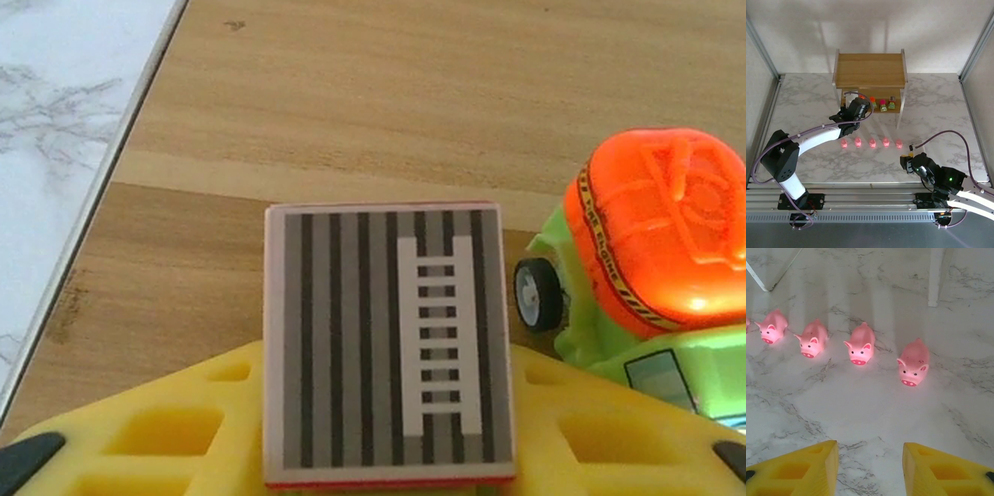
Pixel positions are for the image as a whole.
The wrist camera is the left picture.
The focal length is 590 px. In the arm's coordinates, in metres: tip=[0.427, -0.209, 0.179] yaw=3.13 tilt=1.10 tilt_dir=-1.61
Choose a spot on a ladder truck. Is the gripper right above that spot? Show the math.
Ladder truck: at (389, 341)
Spot straight below the gripper: (389, 379)
Error right in the image ≈ -0.002 m
Error up in the image ≈ -0.006 m (as if seen from straight overhead; perspective puts the point's pixel above the landing spot)
Image right, in the arm's axes = (cos(yaw), sin(yaw)) = (cos(3.13), sin(3.13)) = (-1.000, 0.012)
Image up, in the arm's axes = (-sin(yaw), cos(yaw)) = (-0.012, -1.000)
Move = error right × image right + error up × image up = -0.002 × (-1.000, 0.012) + (-0.006) × (-0.012, -1.000) = (0.002, 0.006) m
Target = tip + move = (0.427, -0.209) + (0.002, 0.006) = (0.429, -0.203) m
Distance to move = √(0.002² + 0.006²) = 0.006 m
Lined up (within 0.02 m)? 0.006 < 0.02, so yes
